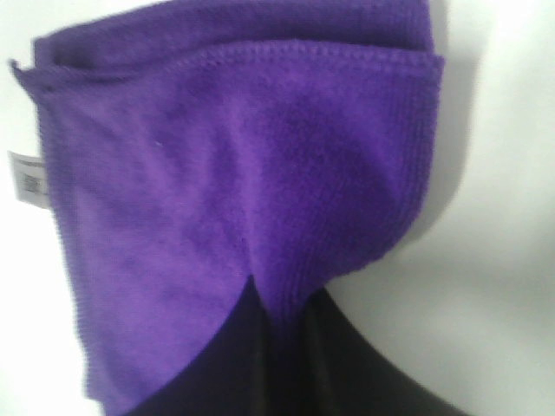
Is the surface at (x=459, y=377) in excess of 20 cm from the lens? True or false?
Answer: false
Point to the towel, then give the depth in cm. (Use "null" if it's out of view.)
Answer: (x=218, y=165), 14.5 cm
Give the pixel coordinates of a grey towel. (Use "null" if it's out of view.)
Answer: null
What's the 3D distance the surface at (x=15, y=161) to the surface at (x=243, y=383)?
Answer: around 20.4 cm
